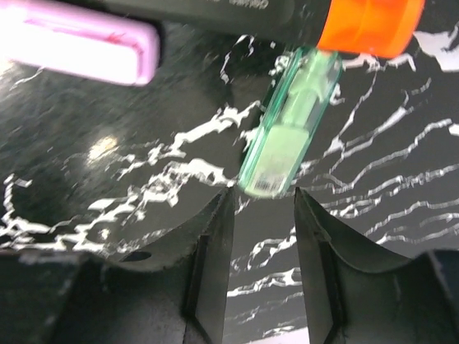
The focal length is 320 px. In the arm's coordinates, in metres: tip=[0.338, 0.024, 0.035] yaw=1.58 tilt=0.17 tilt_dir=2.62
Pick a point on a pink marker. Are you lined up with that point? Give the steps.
Pink marker: pixel (57, 36)
Going straight down, the gripper lands at: (260, 172)
Error right in the picture ~ -0.066 m
Error up in the picture ~ 0.073 m
Picture right, in the arm's axes = (cos(yaw), sin(yaw)) = (cos(1.58), sin(1.58)) = (-0.009, 1.000)
Picture up, in the arm's axes = (-sin(yaw), cos(yaw)) = (-1.000, -0.009)
Move = error right * picture right + error up * picture up = -0.066 * (-0.009, 1.000) + 0.073 * (-1.000, -0.009) = (-0.072, -0.067) m
Goal = tip + move = (0.338, 0.024) + (-0.072, -0.067) = (0.266, -0.043) m
Length of the move = sqrt((-0.072)**2 + (-0.067)**2) = 0.098 m
Lined up (within 0.02 m)? 0.098 >= 0.02, so no
